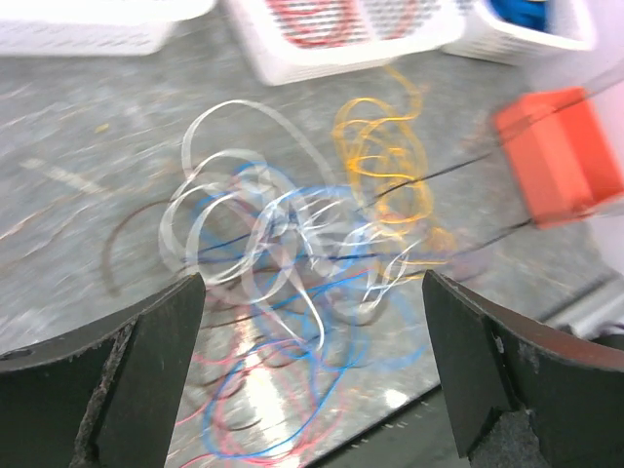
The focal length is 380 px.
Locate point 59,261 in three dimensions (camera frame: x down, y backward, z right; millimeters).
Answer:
(21, -306, -208)

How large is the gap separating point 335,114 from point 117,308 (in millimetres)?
318

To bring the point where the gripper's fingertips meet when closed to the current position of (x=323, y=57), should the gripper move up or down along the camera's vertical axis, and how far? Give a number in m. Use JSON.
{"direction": "up", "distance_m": 0.178}

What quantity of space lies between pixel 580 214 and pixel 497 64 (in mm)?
283

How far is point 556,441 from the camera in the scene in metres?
0.068

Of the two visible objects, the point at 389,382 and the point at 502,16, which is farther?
the point at 502,16

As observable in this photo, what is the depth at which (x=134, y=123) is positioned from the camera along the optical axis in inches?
14.03

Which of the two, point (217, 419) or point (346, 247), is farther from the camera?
point (346, 247)

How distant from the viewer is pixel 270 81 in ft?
1.364

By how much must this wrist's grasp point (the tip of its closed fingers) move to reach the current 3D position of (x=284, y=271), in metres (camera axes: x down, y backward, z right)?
(0.018, -0.238, -0.032)

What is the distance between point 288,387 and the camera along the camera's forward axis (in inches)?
14.31

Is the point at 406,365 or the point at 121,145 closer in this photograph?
the point at 121,145

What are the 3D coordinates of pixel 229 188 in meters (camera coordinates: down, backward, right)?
(-0.047, -0.383, -0.088)

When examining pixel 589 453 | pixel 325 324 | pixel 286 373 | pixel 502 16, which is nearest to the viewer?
pixel 589 453

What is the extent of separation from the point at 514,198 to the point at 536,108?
0.634ft

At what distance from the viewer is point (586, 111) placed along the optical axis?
640 mm

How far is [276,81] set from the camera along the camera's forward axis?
0.412 meters

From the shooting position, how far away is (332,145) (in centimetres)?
45.2

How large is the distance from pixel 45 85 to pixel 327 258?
0.305 metres

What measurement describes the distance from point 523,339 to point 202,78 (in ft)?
1.320

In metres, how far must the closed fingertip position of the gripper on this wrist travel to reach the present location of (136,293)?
0.235

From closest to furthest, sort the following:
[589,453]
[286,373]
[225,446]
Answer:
[589,453] < [225,446] < [286,373]

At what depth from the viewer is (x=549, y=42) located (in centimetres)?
53.2

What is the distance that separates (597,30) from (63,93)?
76.4cm

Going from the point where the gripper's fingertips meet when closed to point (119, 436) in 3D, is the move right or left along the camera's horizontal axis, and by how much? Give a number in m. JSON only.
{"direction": "left", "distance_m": 0.043}

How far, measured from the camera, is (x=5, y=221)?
29.6 cm

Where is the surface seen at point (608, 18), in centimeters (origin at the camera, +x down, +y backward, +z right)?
(-34.5, -60.0, 46.2)
